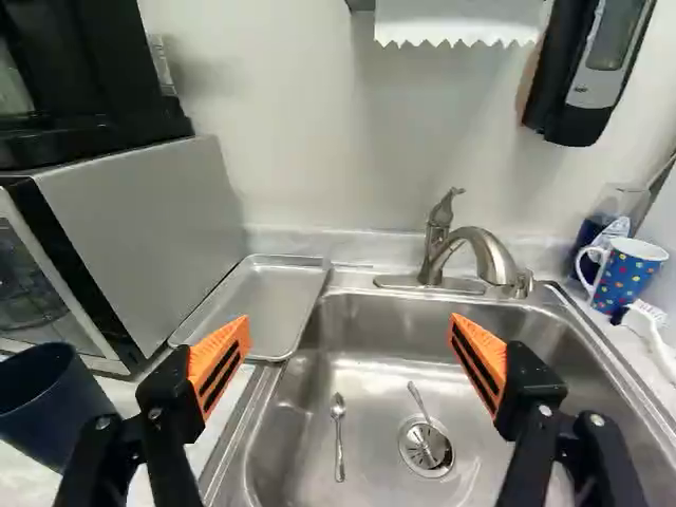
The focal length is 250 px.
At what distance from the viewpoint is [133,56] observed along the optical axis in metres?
0.367

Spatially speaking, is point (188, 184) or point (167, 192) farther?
point (188, 184)

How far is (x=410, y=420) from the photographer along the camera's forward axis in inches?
21.87

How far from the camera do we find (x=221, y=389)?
0.143 m

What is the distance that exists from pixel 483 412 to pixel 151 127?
85.4cm

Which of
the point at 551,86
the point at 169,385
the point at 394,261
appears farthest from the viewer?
the point at 394,261

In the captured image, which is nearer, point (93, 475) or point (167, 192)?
point (93, 475)

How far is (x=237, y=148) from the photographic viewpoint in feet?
1.976

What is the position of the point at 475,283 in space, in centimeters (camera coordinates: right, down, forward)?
(30.9, 4.7, 60.8)

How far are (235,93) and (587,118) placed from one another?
67.2cm

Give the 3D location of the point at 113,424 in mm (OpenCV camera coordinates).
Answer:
(-97, 67, 102)

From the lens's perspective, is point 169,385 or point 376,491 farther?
point 376,491

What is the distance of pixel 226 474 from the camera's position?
302mm

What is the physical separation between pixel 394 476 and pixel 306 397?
0.721ft

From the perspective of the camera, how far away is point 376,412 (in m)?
0.568

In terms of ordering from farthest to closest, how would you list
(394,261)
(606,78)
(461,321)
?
1. (394,261)
2. (606,78)
3. (461,321)

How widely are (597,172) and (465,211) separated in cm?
27.4

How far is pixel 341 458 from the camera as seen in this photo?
495 mm

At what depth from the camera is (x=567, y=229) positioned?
0.605 m

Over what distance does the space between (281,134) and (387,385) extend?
0.642 m

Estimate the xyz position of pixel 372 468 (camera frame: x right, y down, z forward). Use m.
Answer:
(0.048, 0.395, 0.484)

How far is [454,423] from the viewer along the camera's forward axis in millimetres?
549

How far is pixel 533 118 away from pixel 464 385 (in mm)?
588
